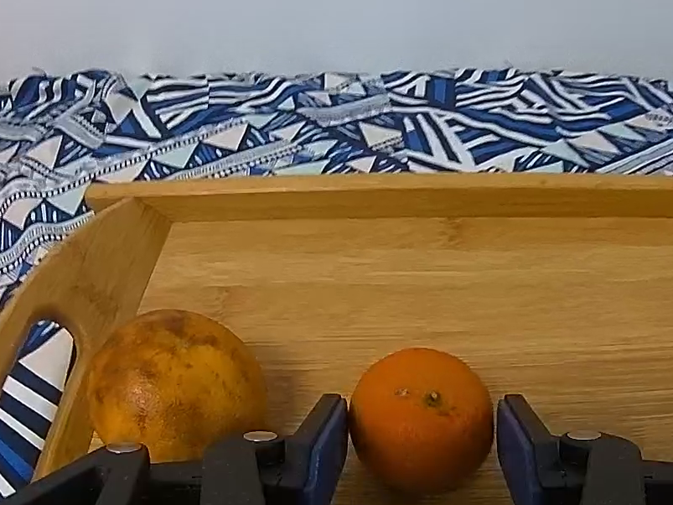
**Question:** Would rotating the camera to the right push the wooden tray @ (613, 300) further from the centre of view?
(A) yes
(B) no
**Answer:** (B) no

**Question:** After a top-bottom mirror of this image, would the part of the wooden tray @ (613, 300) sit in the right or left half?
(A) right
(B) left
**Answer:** (A) right

